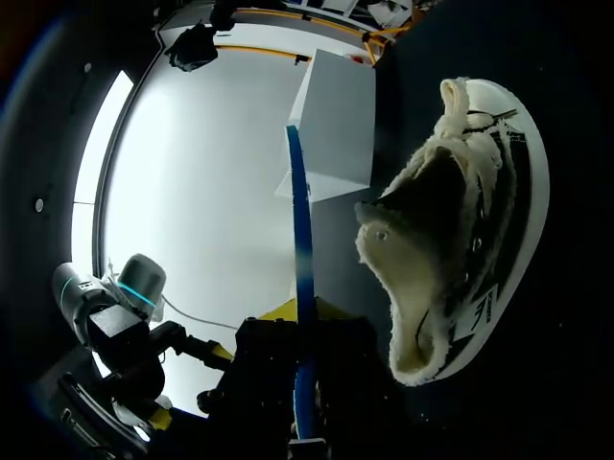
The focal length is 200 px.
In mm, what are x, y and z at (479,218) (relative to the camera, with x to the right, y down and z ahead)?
(80, -4, 70)

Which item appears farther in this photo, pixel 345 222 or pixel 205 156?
pixel 205 156

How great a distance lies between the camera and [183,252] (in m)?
1.35

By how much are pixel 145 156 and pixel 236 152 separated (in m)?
0.85

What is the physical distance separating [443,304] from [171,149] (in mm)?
1787

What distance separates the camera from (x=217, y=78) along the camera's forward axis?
1240 millimetres

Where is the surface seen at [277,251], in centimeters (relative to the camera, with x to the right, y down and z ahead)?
(-23.2, 18.1, 151.3)

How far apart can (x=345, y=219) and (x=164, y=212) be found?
1497mm

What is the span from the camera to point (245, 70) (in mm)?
1259

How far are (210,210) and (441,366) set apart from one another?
5.065 feet

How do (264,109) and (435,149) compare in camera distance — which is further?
(264,109)

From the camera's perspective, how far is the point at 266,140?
4.578 ft

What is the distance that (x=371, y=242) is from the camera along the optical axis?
0.451 ft

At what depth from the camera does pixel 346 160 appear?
0.32 meters

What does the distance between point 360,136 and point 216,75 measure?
5.599 ft

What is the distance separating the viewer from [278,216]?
1.49 m

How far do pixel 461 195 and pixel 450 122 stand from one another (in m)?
0.05

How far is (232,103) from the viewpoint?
1.30 meters

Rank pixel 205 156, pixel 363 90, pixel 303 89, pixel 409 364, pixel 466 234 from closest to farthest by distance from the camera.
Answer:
pixel 466 234
pixel 409 364
pixel 363 90
pixel 303 89
pixel 205 156

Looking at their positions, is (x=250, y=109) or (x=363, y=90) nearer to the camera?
(x=363, y=90)

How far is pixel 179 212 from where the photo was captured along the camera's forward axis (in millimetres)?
1327

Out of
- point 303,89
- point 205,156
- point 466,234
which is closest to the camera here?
point 466,234

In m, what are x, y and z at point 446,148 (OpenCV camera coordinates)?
(0.074, -0.043, 0.084)
